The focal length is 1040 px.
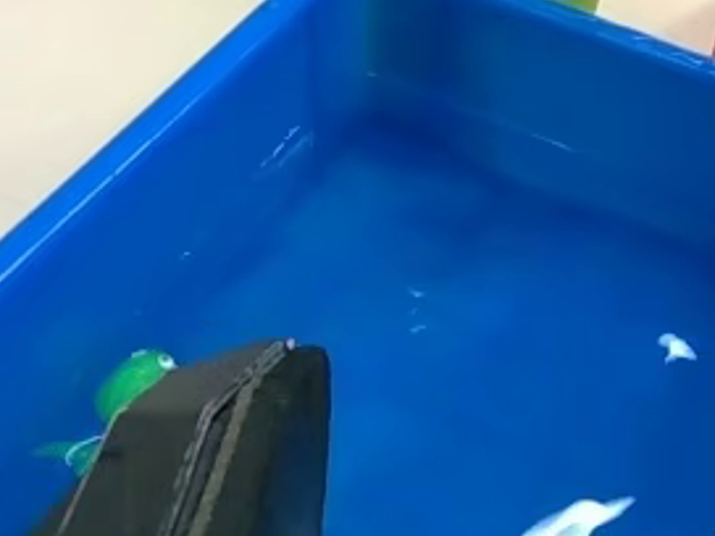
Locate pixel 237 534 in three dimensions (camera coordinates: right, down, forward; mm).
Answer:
(-7, 16, 64)

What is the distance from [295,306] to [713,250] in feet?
0.422

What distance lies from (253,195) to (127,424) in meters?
0.223

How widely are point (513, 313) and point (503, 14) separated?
8.9cm

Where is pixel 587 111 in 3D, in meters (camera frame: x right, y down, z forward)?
(0.068, -0.047, 0.303)

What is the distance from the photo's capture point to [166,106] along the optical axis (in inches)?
10.06

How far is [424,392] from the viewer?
0.271m

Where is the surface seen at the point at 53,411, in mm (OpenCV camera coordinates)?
(-67, 33, 242)

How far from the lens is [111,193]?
0.240m

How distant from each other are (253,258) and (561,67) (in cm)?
10.5

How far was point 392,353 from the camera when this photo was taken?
11.07 inches

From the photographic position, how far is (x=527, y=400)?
268mm

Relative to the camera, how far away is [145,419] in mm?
75

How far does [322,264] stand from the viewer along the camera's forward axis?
304 millimetres

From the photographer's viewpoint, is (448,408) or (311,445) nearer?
(311,445)

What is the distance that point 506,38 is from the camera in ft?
0.998

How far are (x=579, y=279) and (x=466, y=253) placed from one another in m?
0.034

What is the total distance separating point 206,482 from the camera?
2.69 inches

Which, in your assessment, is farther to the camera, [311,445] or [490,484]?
[490,484]

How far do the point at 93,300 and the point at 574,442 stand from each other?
121 millimetres
